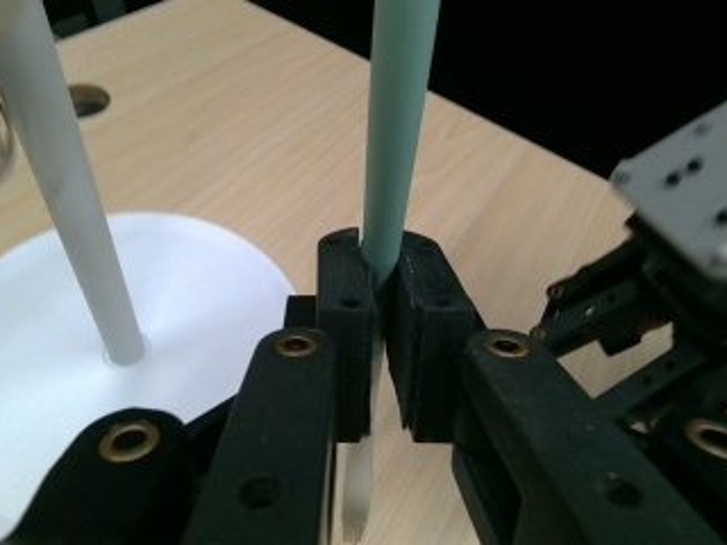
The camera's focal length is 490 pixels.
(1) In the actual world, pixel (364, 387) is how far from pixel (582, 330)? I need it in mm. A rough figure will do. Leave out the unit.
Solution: 165
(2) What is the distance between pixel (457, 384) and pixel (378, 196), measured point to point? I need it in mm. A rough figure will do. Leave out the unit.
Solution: 35
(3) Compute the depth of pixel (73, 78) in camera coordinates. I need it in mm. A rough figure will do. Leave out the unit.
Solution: 426
